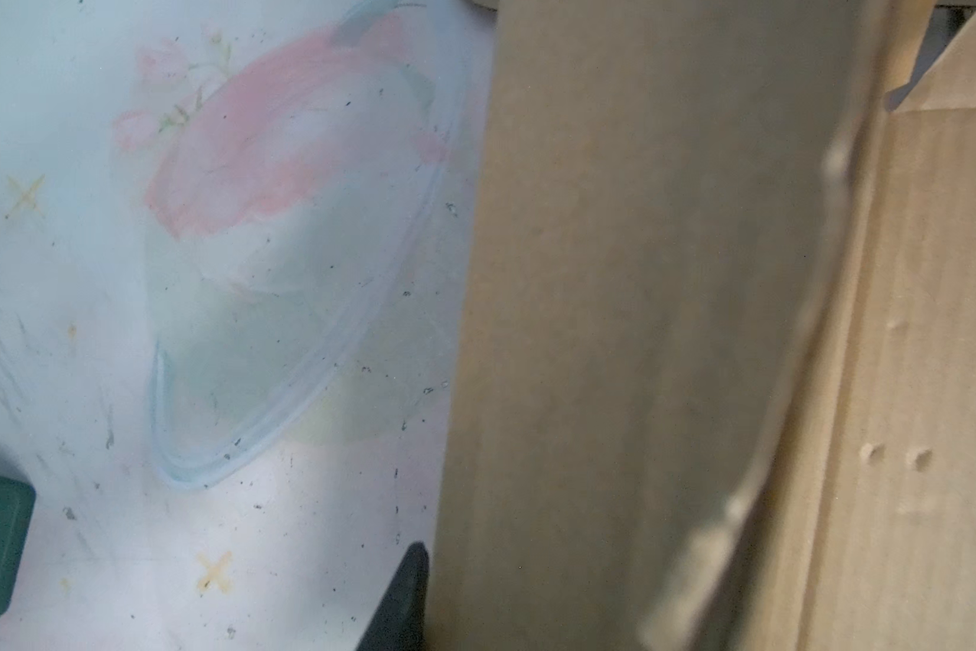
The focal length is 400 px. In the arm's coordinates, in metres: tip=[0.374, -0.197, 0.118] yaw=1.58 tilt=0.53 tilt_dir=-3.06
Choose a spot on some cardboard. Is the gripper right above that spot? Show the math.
Cardboard: pixel (907, 553)
Where the gripper would land: (482, 449)
Offset right in the image ≈ 0.166 m
Offset up in the image ≈ -0.027 m
Image right, in the arm's axes = (cos(yaw), sin(yaw)) = (cos(1.58), sin(1.58)) = (-0.009, 1.000)
Image up, in the arm's axes = (-sin(yaw), cos(yaw)) = (-1.000, -0.009)
Move = offset right × image right + offset up × image up = 0.166 × (-0.009, 1.000) + (-0.027) × (-1.000, -0.009) = (0.026, 0.166) m
Goal = tip + move = (0.374, -0.197) + (0.026, 0.166) = (0.400, -0.031) m
Length of the move = √(0.026² + 0.166²) = 0.168 m
Lined up (within 0.02 m)? 0.168 ≥ 0.02, so no
